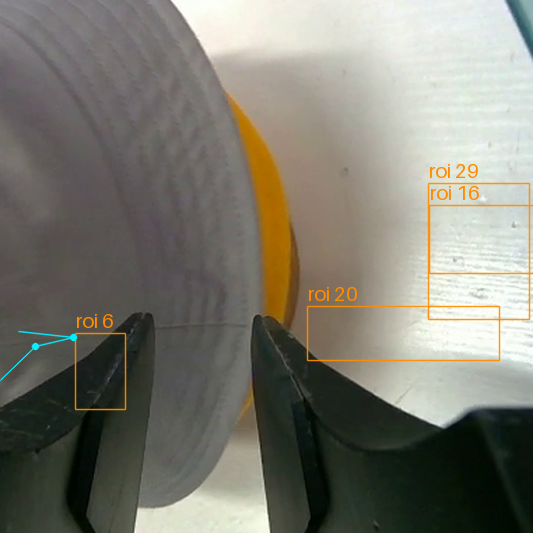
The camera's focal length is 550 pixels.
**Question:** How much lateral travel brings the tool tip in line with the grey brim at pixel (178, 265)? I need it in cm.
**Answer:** left: 0.5

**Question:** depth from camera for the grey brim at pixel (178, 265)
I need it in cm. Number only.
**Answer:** 18.8

